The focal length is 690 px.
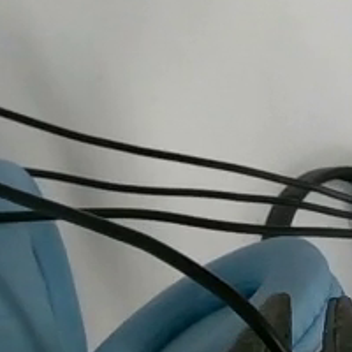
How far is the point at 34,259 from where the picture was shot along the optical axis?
0.224 meters

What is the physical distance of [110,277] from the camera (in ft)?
1.364

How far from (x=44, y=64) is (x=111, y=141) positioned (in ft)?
0.177

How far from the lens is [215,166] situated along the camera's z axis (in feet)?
1.465

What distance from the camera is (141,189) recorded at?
42.3cm

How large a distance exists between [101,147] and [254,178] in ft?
0.364

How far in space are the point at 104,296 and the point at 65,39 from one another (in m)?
0.145

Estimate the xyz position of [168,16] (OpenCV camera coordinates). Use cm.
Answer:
(-0.3, -9.4, 42.8)

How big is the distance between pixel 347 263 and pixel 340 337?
0.420 metres

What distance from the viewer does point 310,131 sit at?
490 mm

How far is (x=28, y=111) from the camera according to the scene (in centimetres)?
38.9

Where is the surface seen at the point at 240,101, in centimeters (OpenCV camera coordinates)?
(4.2, -4.9, 45.7)

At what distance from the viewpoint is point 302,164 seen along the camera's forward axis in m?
0.486

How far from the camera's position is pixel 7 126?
384mm

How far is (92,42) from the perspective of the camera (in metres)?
0.405

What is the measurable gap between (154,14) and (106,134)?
7.6 cm

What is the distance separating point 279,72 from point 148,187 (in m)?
0.123

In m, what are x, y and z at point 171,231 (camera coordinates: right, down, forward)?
(-0.002, 0.034, 0.434)
